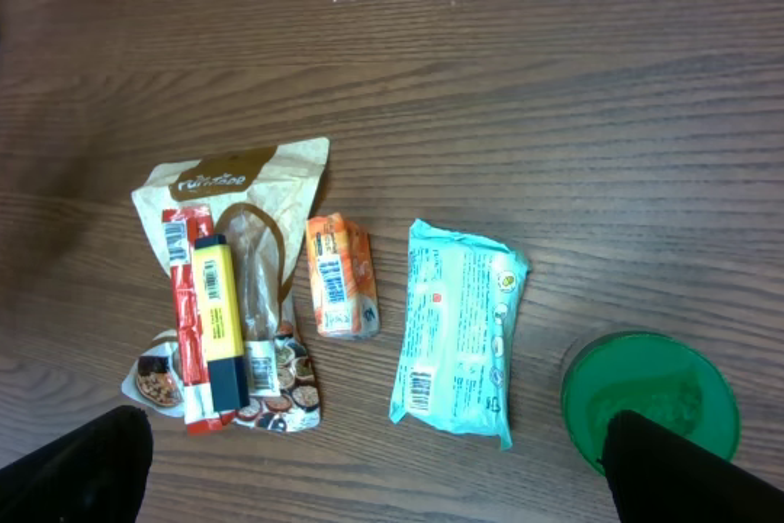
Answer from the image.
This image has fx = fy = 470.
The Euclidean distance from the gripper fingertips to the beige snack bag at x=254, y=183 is 26 centimeters.
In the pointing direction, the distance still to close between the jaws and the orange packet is 18 centimeters.
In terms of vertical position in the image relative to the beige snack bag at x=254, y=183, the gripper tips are further down.
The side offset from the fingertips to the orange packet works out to 2 centimeters left.
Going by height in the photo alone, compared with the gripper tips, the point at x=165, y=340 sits higher.
